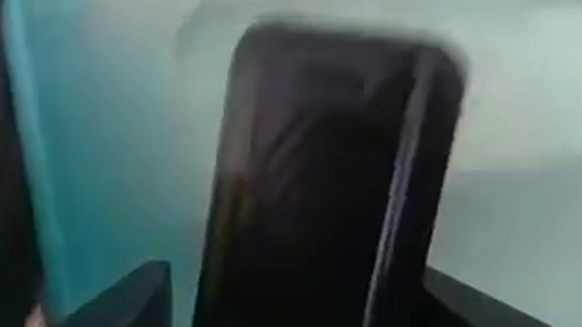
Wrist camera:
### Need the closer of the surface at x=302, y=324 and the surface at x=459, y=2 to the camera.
the surface at x=302, y=324

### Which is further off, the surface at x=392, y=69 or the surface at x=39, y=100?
the surface at x=39, y=100

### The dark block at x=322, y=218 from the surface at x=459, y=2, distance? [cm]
about 9.5cm

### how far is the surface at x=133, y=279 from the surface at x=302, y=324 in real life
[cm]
about 2.6cm

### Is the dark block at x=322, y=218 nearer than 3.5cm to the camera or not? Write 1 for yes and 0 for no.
0

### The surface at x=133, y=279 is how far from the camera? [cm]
about 8.7cm

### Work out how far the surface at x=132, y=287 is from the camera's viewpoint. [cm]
about 8.5cm

